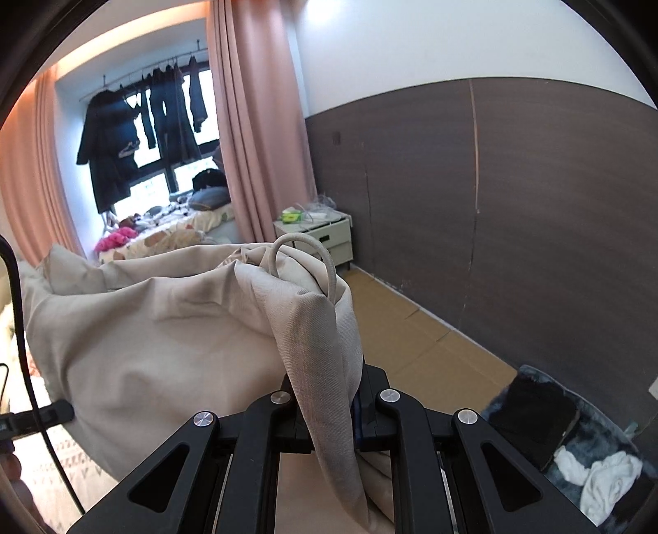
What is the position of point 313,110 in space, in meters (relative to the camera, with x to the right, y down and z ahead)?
(-0.130, -1.211, 1.478)

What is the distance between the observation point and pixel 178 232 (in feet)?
4.116

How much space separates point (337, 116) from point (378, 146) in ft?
1.338

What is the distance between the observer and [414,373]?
1.011 metres

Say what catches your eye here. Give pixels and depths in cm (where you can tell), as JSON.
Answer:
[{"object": "grey rug", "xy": [584, 444]}, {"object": "dark wall panel", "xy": [514, 206], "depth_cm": 68.2}]

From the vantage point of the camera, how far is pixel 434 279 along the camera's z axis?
3.931 ft

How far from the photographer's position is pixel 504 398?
76.3 centimetres

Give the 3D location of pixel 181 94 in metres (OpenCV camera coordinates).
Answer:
(-1.146, -1.437, 1.266)

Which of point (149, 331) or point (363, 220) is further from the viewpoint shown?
point (363, 220)

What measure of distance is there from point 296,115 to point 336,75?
46.5 centimetres

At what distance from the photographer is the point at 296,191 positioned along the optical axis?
1.718 metres

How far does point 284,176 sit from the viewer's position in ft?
5.323

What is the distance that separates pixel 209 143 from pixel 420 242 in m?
2.215

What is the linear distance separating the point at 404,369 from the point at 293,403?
42.29 inches

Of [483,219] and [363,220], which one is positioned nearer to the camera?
[483,219]

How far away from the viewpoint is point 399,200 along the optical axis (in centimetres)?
120.2

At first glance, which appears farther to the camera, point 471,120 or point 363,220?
point 363,220

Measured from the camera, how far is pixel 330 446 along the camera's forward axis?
2.58 inches
